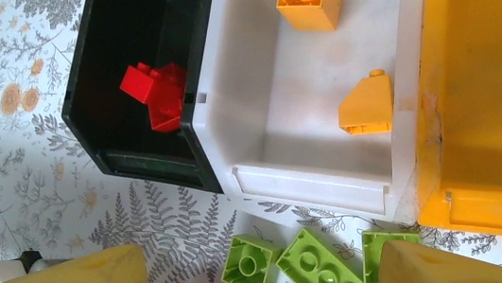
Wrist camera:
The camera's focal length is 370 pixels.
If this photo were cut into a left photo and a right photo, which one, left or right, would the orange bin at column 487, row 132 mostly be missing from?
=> left
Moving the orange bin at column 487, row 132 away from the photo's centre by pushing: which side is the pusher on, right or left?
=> left
